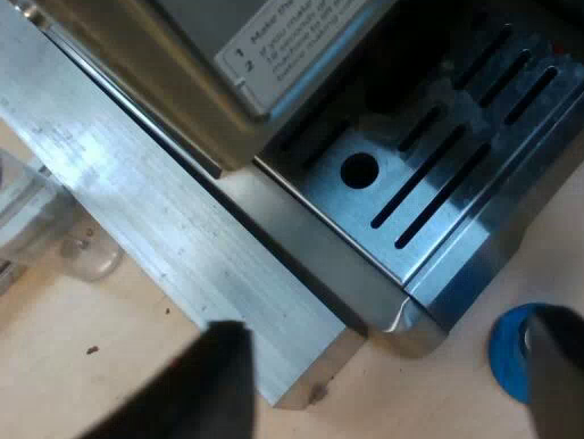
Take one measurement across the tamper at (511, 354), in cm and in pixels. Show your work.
Physical span ≈ 4.2 cm
Opposite edges: (505, 391), (519, 306)
Apparent span = √((519 - 505)² + (391 - 306)²) = 86 px
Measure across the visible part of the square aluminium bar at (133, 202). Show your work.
Physical span ≈ 4.9 cm
Opposite edges: (107, 230), (175, 160)
Apparent span = √((175 - 107)² + (230 - 160)²) = 98 px
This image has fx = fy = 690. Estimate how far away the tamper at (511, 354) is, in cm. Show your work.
Distance from the camera = focal length · physical span / apparent span = 690 · 4.2 / 86 = 33.7 cm
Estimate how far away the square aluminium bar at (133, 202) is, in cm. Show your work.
Distance from the camera = focal length · physical span / apparent span = 690 · 4.9 / 98 = 34.5 cm
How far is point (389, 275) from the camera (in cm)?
31.7
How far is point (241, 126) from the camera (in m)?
0.144
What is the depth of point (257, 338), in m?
0.326
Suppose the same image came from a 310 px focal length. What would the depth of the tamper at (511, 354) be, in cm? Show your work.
Distance from the camera = focal length · physical span / apparent span = 310 · 4.2 / 86 = 15.1 cm
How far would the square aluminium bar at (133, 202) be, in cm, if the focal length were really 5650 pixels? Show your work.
Distance from the camera = focal length · physical span / apparent span = 5650 · 4.9 / 98 = 282.5 cm
